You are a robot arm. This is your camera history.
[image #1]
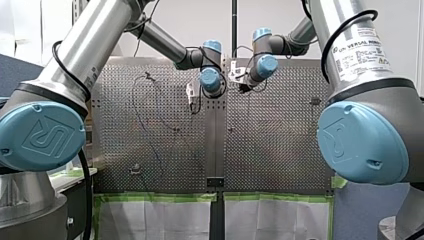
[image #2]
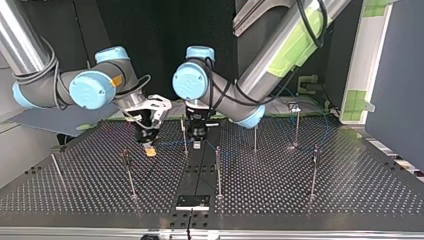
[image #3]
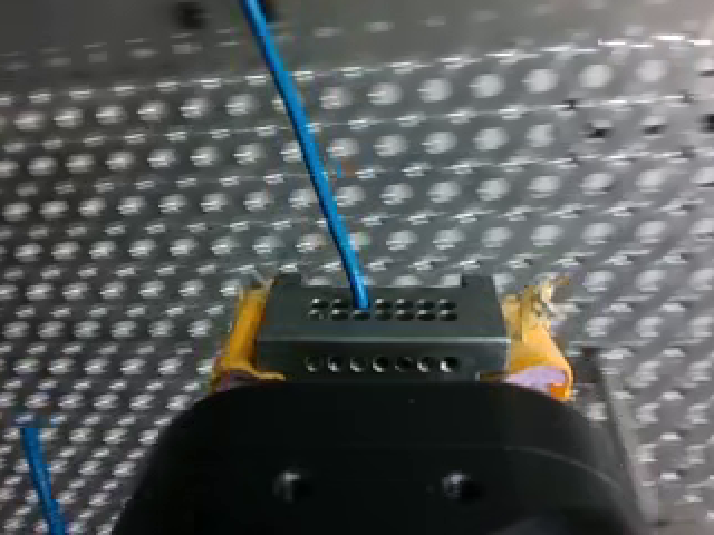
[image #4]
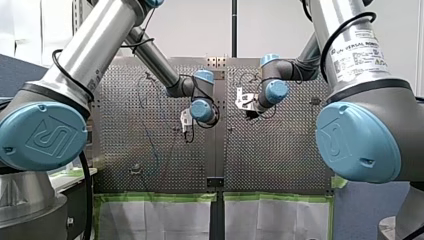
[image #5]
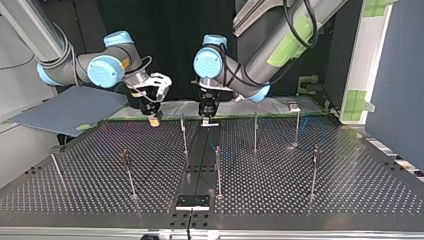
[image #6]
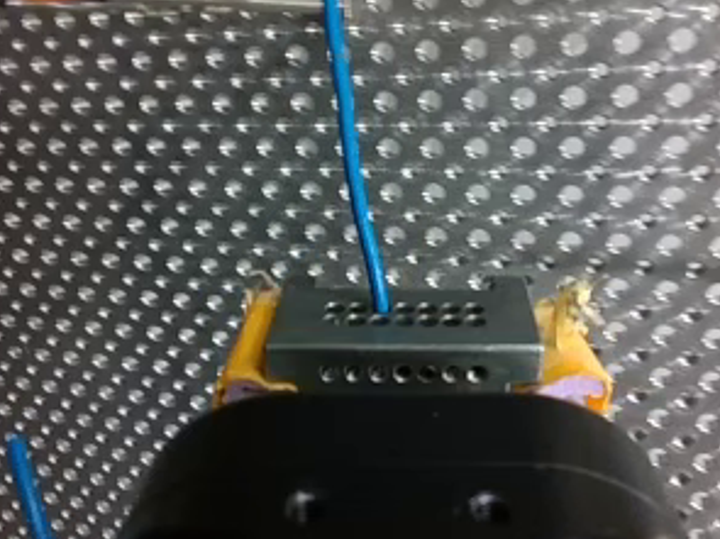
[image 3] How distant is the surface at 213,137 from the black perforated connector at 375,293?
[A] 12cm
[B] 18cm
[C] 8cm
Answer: B
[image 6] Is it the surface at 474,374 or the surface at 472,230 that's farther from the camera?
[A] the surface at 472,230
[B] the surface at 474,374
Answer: A
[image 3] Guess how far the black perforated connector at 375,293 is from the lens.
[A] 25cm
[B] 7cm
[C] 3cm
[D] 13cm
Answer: D
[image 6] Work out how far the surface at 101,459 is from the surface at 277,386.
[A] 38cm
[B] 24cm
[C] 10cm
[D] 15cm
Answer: A
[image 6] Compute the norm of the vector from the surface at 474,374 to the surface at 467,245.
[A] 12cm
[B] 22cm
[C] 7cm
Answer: B
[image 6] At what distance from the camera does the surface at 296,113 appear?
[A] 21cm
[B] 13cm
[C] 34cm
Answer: C
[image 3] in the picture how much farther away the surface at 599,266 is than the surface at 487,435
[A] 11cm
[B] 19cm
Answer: B
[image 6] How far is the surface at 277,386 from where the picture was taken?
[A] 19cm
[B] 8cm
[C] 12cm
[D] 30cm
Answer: C
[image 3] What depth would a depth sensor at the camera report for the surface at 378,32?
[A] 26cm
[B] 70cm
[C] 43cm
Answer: A
